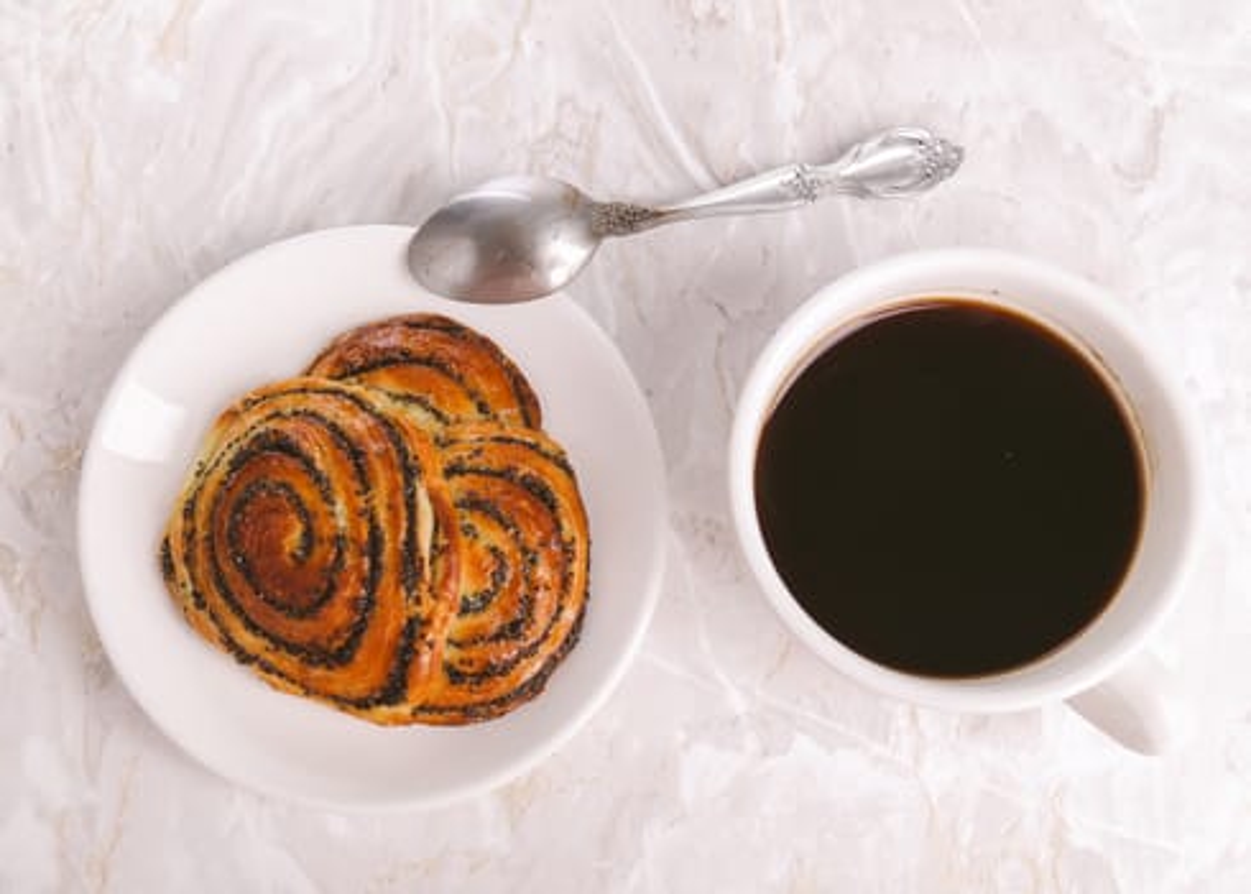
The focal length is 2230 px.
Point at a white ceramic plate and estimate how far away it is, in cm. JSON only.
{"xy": [279, 346], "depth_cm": 55.8}
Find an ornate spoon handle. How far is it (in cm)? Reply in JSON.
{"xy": [805, 182], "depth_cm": 55.4}
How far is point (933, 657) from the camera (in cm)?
51.5
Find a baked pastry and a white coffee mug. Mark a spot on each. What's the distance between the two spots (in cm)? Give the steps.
Baked pastry: at (386, 530), depth ≈ 52.6 cm
White coffee mug: at (1165, 530), depth ≈ 50.1 cm
Difference in the image plane ≈ 17.8 cm
Depth difference = 52.6 - 50.1 = 2.5 cm
Total distance = √(difference in the image plane² + depth difference²) = √(17.8² + 2.5²) = 18.0 cm
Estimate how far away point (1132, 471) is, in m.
0.510
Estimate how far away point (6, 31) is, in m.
0.575
